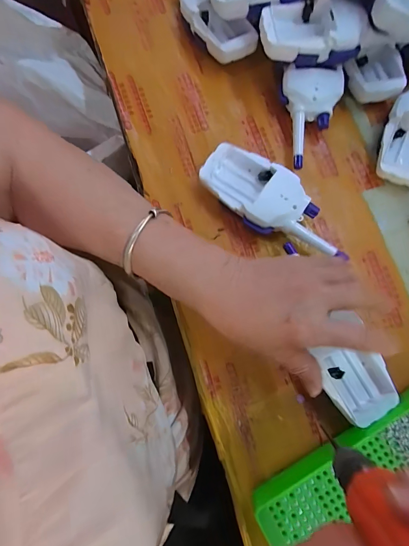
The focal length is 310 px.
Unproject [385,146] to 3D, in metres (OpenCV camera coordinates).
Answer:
(0.195, -0.136, 0.334)

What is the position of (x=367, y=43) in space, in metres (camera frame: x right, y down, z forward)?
(0.168, -0.237, 0.320)

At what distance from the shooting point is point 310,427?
291 mm

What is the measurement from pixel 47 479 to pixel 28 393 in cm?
4.0

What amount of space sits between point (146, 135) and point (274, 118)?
14.8cm

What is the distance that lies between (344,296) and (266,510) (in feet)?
0.576

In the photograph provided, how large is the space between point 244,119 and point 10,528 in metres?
0.386

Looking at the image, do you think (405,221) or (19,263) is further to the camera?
(405,221)

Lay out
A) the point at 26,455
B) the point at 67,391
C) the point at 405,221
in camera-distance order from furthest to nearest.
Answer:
1. the point at 405,221
2. the point at 67,391
3. the point at 26,455

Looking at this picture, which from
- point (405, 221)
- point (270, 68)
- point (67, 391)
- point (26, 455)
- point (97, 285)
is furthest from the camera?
point (270, 68)

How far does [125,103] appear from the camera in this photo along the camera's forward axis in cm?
36.1

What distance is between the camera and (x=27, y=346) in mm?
155

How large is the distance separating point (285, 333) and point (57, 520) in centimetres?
16.0

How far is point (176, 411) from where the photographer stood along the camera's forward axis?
0.307m

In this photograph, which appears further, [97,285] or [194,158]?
[194,158]

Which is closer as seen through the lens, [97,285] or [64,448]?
[64,448]

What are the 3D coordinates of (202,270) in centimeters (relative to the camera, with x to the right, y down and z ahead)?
(-0.1, -0.2, 22.8)

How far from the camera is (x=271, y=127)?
13.98 inches

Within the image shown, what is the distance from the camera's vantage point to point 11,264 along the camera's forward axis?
16.6 centimetres

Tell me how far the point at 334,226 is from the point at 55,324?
28.9 cm

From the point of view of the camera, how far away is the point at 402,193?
0.338 meters

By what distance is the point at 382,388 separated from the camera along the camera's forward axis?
0.280m

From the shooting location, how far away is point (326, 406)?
29.1 centimetres
